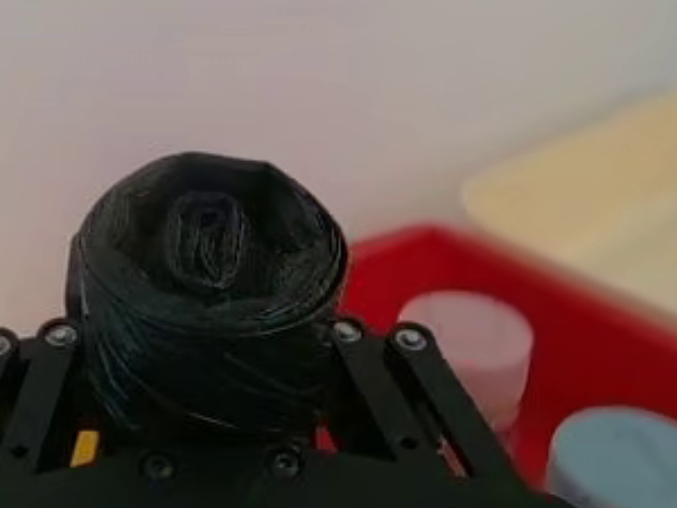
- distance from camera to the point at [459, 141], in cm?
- Maybe 57.5 centimeters.
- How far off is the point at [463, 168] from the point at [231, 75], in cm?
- Roughly 20.5 centimeters.
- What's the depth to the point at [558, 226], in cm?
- It's roughly 55.5 centimeters from the lens.
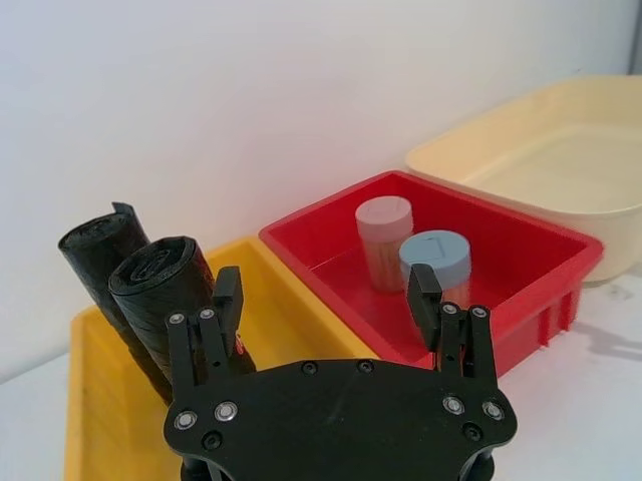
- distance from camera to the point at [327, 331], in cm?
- Maybe 26.3 centimeters.
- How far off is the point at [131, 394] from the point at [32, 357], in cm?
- Roughly 16.0 centimeters.
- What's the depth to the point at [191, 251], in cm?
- It's roughly 19.7 centimeters from the lens.
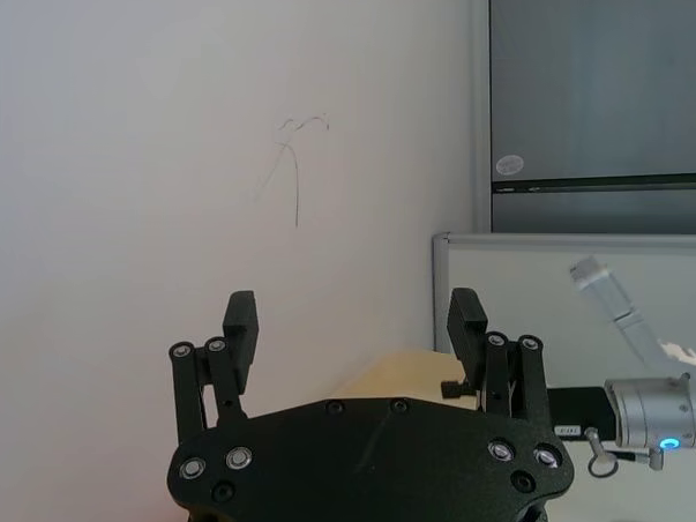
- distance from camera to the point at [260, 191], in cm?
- Maybe 55.1 centimeters.
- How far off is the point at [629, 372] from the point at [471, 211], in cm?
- Roughly 50.5 centimeters.
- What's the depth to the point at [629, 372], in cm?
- It's roughly 81.1 centimeters from the lens.
